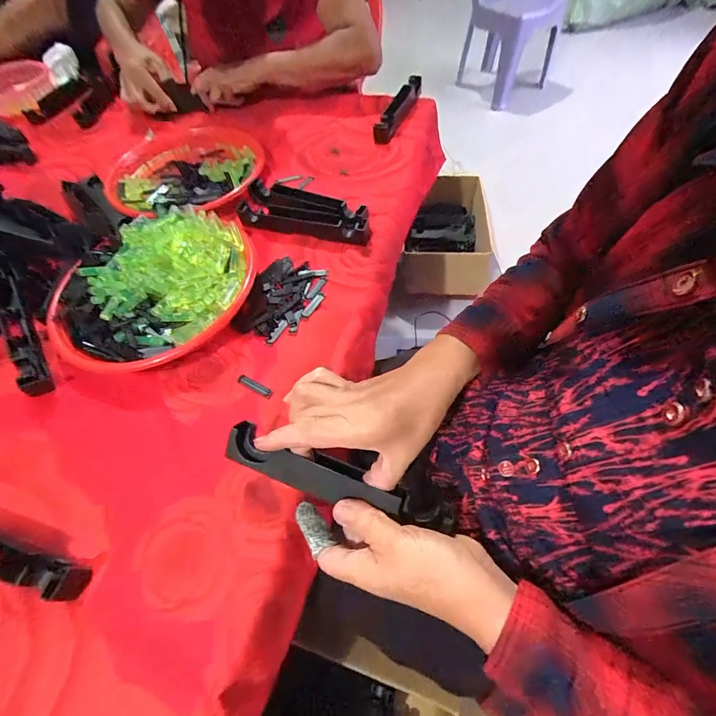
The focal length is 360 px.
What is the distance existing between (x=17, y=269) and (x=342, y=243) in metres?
0.429

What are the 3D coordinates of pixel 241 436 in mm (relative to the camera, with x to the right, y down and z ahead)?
(-102, 69, 318)

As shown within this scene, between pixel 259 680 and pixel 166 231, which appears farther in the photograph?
pixel 166 231

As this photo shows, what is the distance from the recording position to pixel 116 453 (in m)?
0.379

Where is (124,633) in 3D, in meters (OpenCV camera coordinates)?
(-0.192, 0.227, 0.298)

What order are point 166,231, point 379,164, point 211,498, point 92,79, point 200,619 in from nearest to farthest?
point 200,619, point 211,498, point 166,231, point 379,164, point 92,79

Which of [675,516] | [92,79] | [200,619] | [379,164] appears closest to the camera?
[675,516]

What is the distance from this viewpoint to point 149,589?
1.021 ft

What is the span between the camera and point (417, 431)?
28.3 cm

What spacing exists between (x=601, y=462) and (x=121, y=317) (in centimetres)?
47.7

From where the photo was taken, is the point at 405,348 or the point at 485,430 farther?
the point at 405,348

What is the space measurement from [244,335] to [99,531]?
235 millimetres

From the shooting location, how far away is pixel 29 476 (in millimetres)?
373

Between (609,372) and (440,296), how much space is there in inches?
32.77

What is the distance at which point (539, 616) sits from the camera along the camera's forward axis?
229 millimetres

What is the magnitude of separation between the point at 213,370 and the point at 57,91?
34.59 inches

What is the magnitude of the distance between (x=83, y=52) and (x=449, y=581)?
1461 mm

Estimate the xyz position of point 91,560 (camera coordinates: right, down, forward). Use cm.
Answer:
(-23.8, 18.1, 32.3)

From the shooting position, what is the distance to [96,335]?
16.20 inches

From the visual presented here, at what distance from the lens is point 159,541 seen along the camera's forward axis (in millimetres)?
328

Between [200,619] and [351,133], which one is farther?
[351,133]

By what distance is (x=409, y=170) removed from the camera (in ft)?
2.014

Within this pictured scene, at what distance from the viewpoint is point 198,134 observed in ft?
2.105
